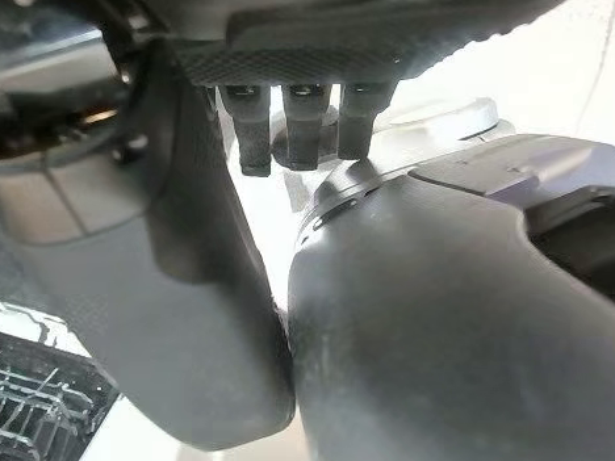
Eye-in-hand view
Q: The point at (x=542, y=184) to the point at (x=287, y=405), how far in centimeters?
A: 7.3 cm.
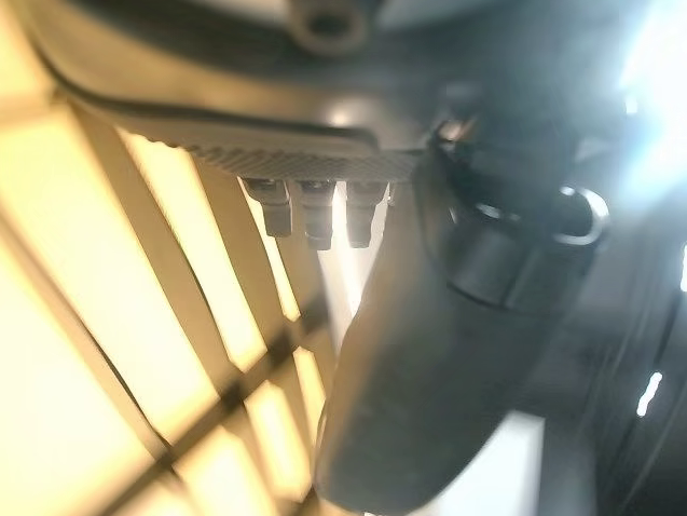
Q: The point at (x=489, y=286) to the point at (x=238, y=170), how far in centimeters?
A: 5.3 cm.
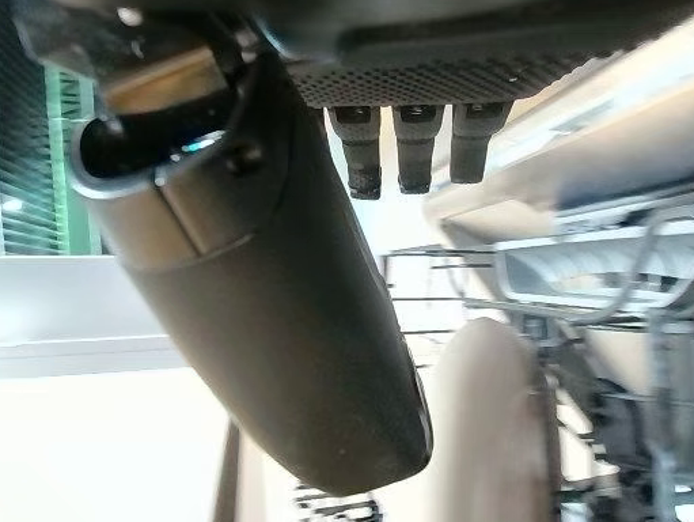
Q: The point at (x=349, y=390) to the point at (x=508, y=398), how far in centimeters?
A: 22.6 cm.
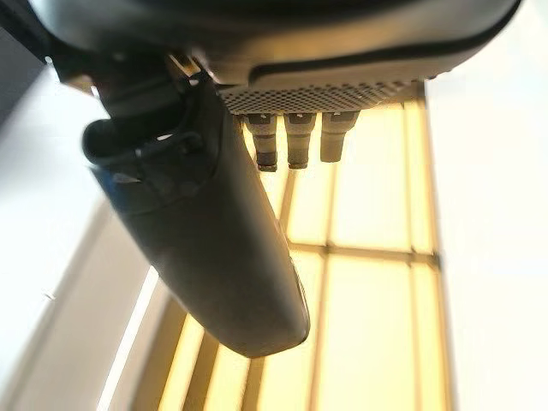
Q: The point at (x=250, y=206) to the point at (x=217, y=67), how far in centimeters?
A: 3.4 cm.
